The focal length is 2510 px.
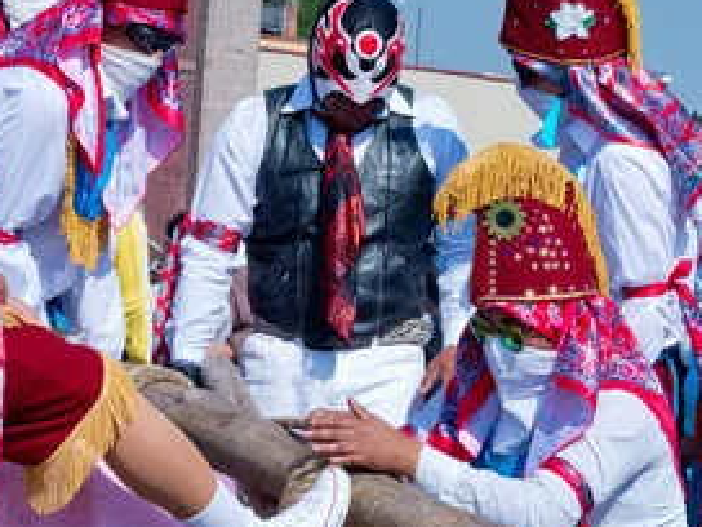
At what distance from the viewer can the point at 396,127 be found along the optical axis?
24.8ft

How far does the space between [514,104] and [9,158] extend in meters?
32.6

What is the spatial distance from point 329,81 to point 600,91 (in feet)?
2.78

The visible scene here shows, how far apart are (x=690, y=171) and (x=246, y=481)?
198 centimetres

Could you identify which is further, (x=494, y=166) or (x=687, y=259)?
(x=687, y=259)

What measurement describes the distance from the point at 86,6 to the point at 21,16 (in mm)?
1911

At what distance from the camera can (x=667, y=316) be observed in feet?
25.0

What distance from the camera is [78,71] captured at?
23.3 ft

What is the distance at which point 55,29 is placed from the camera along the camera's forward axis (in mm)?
7111

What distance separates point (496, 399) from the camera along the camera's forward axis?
622cm

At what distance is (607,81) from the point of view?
7.67 metres

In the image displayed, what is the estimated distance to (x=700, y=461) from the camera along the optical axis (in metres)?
7.63

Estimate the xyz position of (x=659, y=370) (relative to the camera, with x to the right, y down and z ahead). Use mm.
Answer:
(966, 335, 7863)

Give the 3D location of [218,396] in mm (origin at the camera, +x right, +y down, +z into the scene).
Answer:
(-358, 358, 6758)

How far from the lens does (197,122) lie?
103 ft

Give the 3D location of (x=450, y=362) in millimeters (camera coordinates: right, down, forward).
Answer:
(286, 286, 7224)

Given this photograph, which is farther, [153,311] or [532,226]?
[153,311]

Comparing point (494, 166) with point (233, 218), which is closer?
point (494, 166)

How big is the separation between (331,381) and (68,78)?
1.18 meters

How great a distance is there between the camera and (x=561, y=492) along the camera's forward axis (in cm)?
573

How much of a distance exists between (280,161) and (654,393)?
193cm
